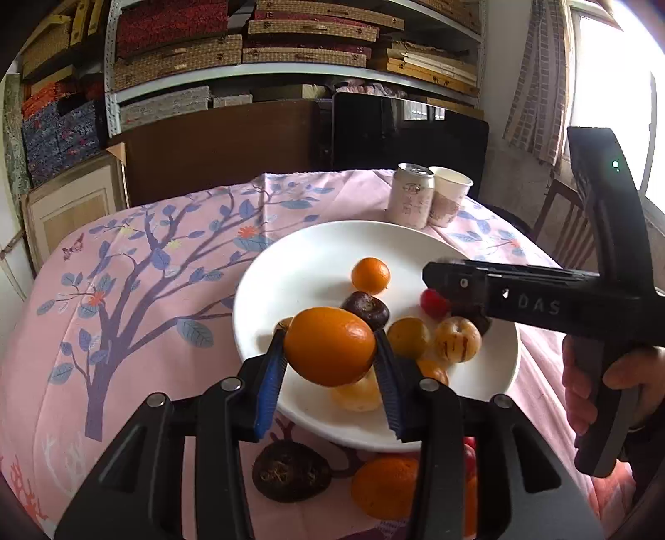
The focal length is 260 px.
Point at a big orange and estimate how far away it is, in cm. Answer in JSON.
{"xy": [328, 344], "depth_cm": 9.7}
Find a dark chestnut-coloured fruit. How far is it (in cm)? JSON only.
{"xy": [287, 473], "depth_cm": 11.2}
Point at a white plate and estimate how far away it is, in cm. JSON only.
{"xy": [303, 271], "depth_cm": 25.9}
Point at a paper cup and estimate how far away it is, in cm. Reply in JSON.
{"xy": [451, 184], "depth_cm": 32.6}
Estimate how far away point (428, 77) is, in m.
0.89
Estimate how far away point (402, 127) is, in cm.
96.1
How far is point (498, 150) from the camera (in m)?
1.12
